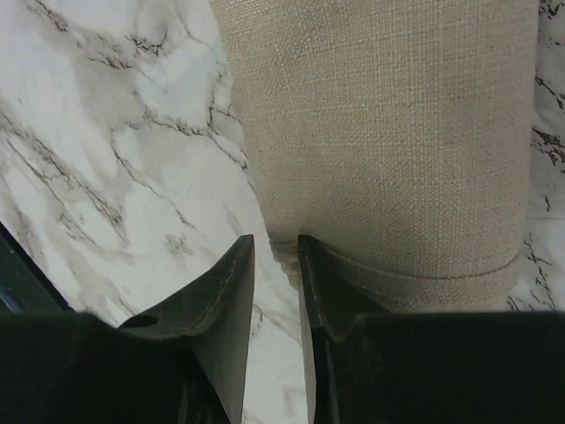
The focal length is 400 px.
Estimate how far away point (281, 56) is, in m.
0.108
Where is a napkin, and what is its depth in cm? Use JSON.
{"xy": [391, 98], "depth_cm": 9.6}
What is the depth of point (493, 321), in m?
0.033
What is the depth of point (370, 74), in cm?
9.6
